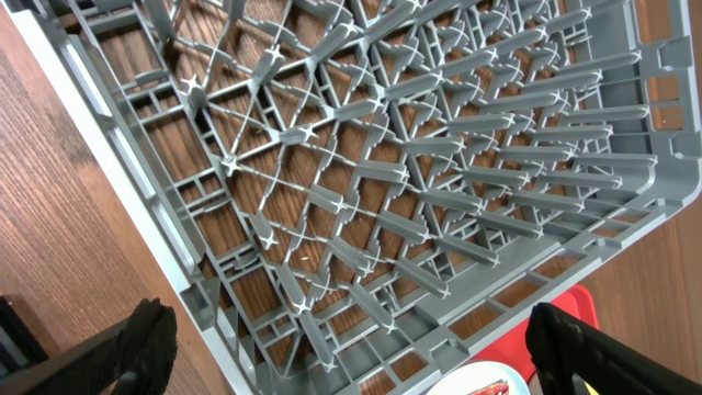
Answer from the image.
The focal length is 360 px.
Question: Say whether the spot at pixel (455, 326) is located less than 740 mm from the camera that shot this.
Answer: Yes.

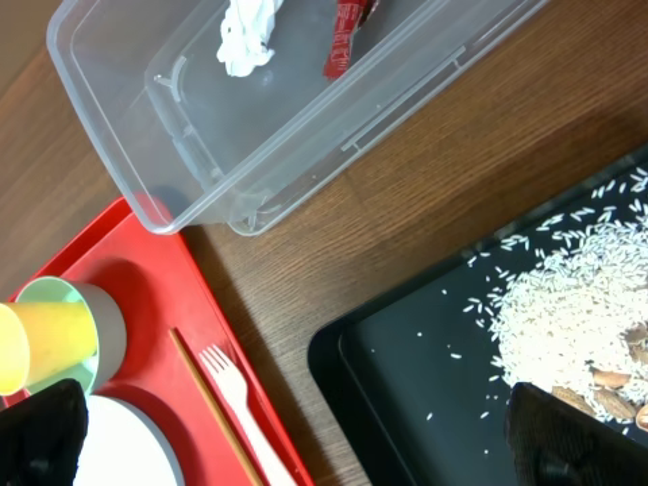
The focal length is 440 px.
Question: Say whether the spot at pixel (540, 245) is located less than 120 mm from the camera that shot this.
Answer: No.

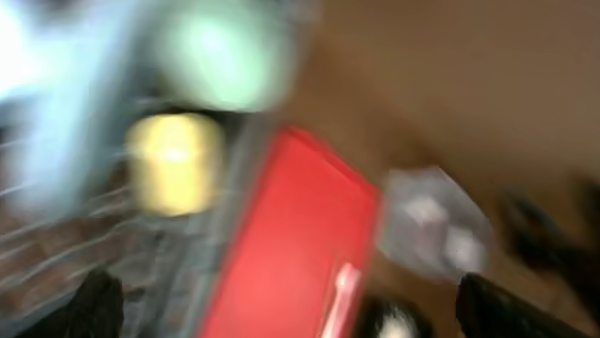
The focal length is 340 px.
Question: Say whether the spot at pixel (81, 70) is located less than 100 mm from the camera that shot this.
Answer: No.

